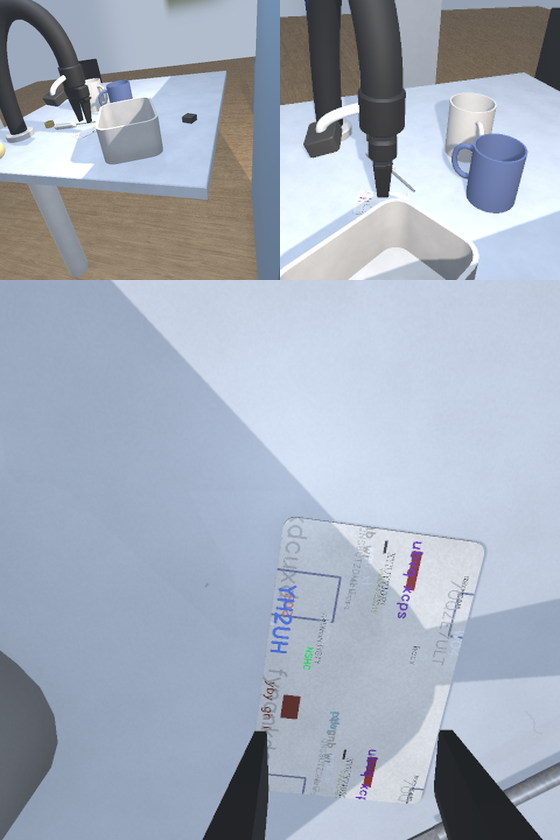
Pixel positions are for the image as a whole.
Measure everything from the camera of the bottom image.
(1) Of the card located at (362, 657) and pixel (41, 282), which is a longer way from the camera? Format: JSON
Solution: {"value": "card located at (362, 657)"}
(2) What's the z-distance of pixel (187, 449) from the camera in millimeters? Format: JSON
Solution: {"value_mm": 124}
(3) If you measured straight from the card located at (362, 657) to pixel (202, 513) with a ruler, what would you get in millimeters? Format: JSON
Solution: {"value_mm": 59}
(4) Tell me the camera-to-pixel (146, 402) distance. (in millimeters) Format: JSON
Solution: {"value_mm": 121}
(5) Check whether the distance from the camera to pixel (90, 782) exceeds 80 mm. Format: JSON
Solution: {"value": true}
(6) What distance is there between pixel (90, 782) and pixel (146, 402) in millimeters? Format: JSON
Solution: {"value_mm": 113}
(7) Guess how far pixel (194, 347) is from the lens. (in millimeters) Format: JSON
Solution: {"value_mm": 117}
